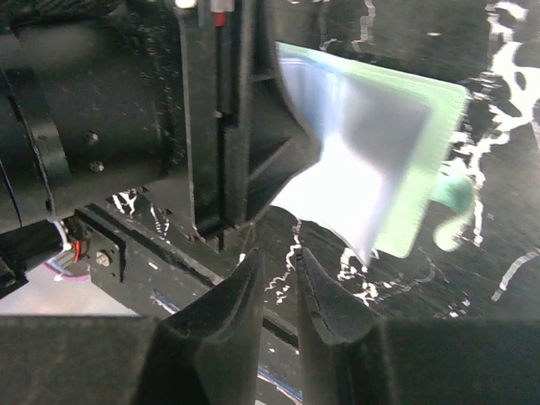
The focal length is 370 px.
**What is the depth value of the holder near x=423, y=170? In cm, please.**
19.4

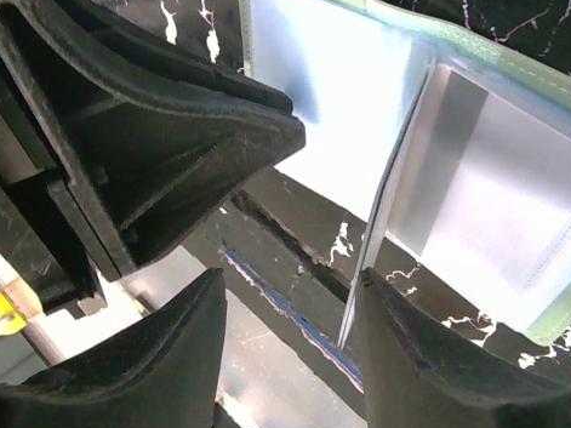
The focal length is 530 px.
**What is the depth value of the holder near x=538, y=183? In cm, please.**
15.2

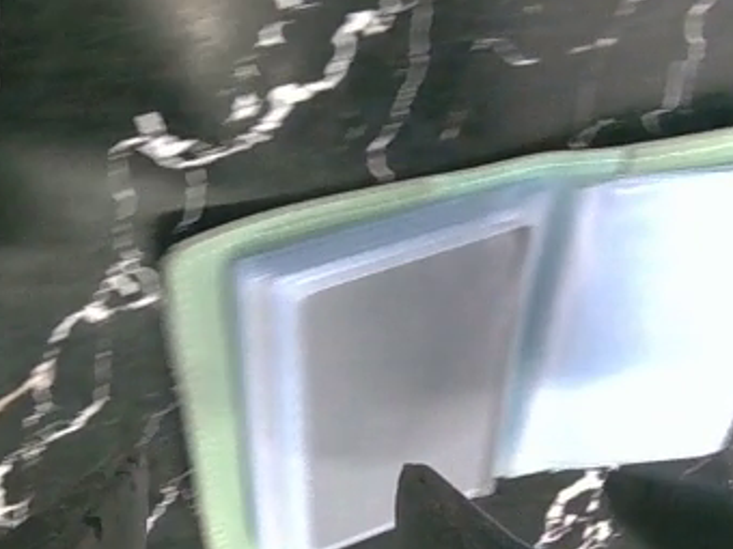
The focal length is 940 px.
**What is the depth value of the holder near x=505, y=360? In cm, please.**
22.4

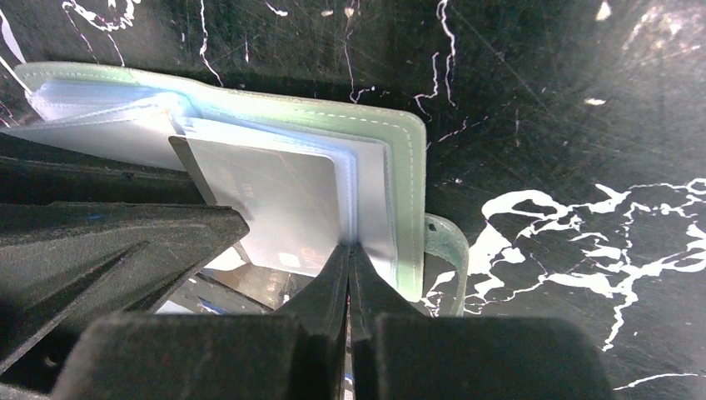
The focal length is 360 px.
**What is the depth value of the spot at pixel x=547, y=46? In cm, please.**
6.8

